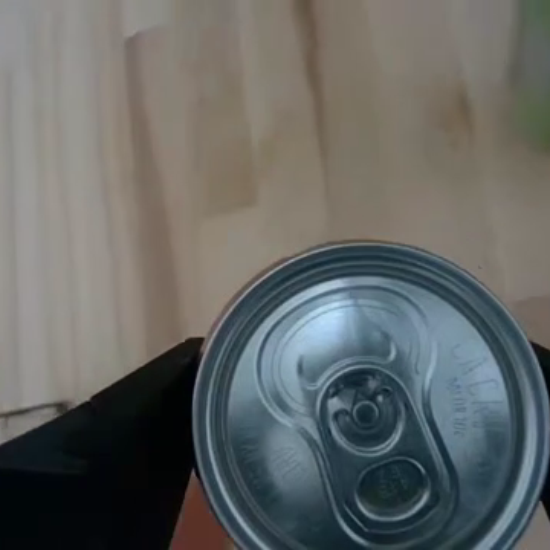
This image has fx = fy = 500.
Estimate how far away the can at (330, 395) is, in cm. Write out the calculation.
Actual size ≈ 5.6 cm
Edges: (194, 396), (545, 394)
Size in pixels = √((545 - 194)² + (396 - 394)²) = 351 px
Distance = focal length · actual size / size in pixels = 500 · 5.6 / 351 = 8.0 cm
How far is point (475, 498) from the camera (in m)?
0.075
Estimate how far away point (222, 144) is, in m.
0.337
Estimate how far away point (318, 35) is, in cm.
32.3
